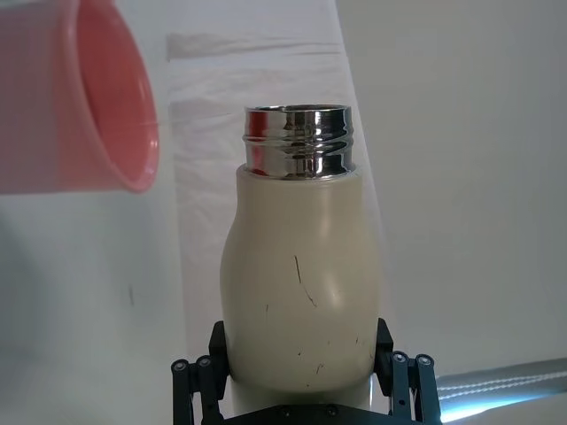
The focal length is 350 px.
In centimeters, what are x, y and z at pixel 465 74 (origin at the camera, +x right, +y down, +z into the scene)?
(35.9, -28.8, 69.4)

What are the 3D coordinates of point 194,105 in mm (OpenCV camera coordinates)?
(-156, -190, 588)

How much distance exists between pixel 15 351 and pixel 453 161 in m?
0.738

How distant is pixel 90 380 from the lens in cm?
22.1

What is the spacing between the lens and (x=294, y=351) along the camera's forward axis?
13.4 centimetres

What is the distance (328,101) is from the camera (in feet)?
1.962

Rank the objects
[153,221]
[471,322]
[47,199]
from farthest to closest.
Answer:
[471,322] > [153,221] > [47,199]

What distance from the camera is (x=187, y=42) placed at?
2.012ft

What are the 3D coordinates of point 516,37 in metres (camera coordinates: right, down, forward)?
(0.471, -0.370, 0.707)

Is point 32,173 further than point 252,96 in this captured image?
No

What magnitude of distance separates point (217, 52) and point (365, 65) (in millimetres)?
279

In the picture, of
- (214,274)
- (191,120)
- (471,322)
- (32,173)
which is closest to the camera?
(32,173)

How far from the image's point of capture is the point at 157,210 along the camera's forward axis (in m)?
0.400

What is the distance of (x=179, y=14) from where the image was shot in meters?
0.624

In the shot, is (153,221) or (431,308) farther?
(431,308)

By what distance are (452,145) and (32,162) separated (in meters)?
0.740

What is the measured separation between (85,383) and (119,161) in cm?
15.7

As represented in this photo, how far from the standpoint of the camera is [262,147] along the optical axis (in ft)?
0.399

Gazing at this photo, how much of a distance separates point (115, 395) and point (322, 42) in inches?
24.16

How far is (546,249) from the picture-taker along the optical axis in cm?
73.3

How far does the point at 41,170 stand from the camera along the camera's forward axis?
10.5 cm

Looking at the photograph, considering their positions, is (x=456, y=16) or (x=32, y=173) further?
(x=456, y=16)

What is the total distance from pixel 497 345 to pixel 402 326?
199mm
